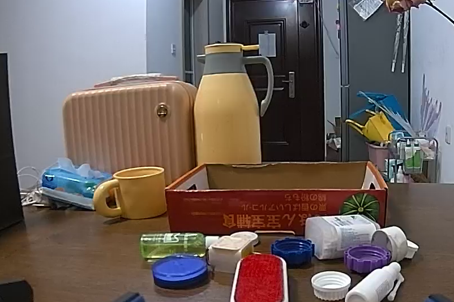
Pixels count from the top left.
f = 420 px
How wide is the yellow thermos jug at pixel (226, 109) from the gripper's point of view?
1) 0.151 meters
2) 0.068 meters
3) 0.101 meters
1)
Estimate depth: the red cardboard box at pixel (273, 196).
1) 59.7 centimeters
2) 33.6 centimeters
1)
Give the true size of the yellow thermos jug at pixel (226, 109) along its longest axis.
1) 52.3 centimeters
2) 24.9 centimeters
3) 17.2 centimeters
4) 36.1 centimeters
2)
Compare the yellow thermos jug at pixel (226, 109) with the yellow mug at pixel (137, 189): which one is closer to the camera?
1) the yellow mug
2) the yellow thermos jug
1)
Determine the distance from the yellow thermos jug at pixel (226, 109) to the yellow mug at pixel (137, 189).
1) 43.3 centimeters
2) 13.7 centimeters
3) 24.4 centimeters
3)
